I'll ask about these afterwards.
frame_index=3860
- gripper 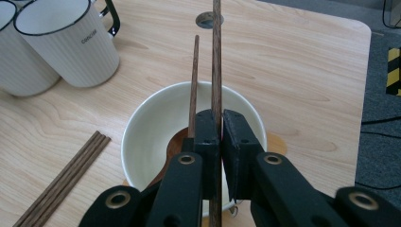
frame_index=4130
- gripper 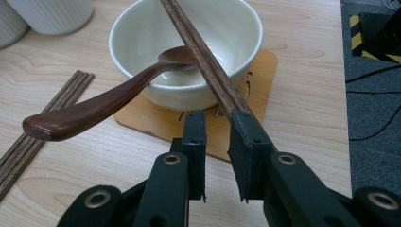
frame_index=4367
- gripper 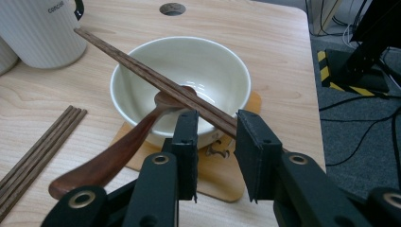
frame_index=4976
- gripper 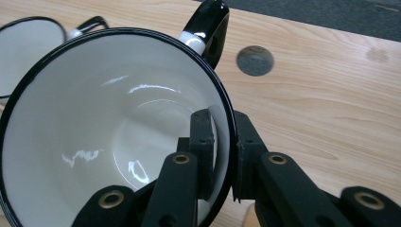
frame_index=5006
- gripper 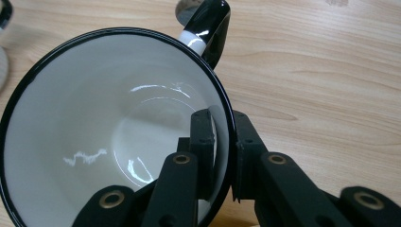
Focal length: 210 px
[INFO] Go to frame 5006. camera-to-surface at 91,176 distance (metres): 0.123
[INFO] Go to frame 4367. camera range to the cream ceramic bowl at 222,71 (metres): 0.216
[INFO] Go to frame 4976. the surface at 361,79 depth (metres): 0.250
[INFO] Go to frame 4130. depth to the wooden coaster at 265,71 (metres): 0.221
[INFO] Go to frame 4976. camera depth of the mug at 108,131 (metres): 0.135
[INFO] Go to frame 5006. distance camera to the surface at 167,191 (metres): 0.056
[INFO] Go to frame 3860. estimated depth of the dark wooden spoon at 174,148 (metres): 0.199
